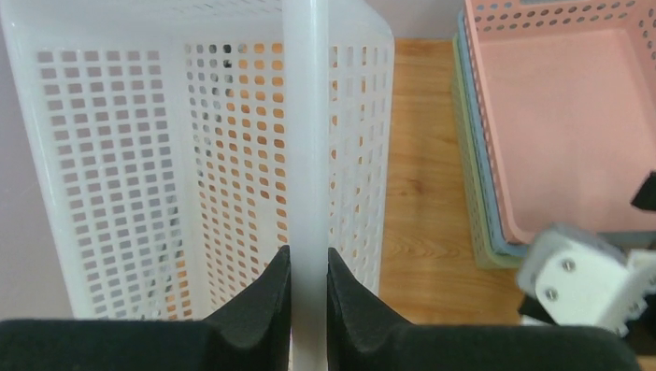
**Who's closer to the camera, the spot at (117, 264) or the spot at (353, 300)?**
spot at (353, 300)

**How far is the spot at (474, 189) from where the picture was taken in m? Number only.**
0.440

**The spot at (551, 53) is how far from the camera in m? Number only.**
0.496

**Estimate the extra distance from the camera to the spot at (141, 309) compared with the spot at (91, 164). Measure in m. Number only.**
0.041

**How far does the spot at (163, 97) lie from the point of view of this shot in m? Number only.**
0.262

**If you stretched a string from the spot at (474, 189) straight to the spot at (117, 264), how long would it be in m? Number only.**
0.351

